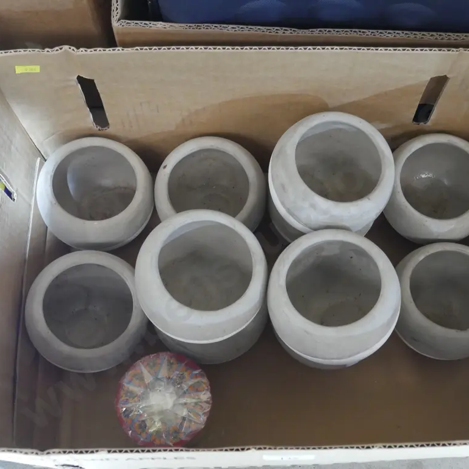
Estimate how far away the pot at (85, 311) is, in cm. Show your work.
Edge pixels: (24, 317), (147, 318)
Real size ≈ 12.2 cm
Size in the image = sqrt((147 - 24)^2 + (318 - 317)^2) = 123 px
Focal length ≈ 720 px
Distance from the camera = focal length * real size / size in the image = 720 * 12.2 / 123 = 71.4 cm
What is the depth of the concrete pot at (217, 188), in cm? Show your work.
Edge pixels: (154, 186), (266, 186)
Real size ≈ 12.0 cm
Size in the image = 266 - 154 = 112 px
Distance from the camera = focal length * real size / size in the image = 720 * 12.0 / 112 = 77.1 cm
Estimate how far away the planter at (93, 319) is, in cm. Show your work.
Edge pixels: (24, 319), (147, 319)
Real size ≈ 12.3 cm
Size in the image = 147 - 24 = 123 px
Distance from the camera = focal length * real size / size in the image = 720 * 12.3 / 123 = 72.0 cm
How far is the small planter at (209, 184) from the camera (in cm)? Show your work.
Edge pixels: (154, 184), (265, 184)
Real size ≈ 11.9 cm
Size in the image = 265 - 154 = 111 px
Distance from the camera = focal length * real size / size in the image = 720 * 11.9 / 111 = 77.2 cm
